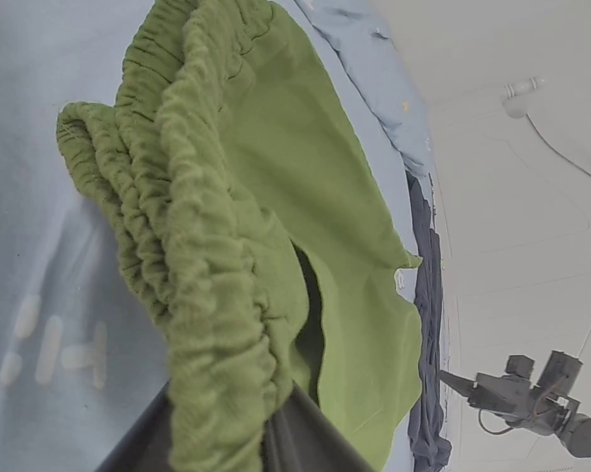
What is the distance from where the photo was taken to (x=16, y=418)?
8.3cm

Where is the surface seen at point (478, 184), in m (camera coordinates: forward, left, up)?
(1.126, -0.666, 0.171)

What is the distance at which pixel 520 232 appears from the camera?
990 millimetres

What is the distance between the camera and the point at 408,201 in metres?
0.757

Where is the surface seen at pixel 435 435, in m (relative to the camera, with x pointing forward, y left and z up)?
(0.631, -0.308, -0.422)

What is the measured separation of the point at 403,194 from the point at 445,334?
502 mm

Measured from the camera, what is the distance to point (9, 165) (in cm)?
9.2

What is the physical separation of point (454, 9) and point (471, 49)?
218 mm

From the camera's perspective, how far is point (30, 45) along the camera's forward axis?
0.100m

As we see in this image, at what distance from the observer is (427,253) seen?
81.4 cm

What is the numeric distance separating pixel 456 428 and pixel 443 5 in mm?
1737

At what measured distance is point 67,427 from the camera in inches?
3.94

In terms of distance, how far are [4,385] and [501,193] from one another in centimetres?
129.5

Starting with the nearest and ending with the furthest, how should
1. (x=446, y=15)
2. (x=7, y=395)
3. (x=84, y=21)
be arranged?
(x=7, y=395), (x=84, y=21), (x=446, y=15)

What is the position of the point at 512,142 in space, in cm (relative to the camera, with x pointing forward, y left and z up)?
(110.1, -82.1, 32.2)

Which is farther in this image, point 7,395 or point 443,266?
point 443,266

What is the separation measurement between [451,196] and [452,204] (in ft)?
0.108

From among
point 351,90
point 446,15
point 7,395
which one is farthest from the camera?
point 446,15

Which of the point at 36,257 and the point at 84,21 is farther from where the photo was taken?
the point at 84,21

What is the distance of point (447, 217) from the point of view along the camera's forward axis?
1.147 meters

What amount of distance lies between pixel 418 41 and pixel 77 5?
184.0cm

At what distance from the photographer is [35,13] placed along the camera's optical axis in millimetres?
101

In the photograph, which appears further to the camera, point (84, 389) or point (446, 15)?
point (446, 15)
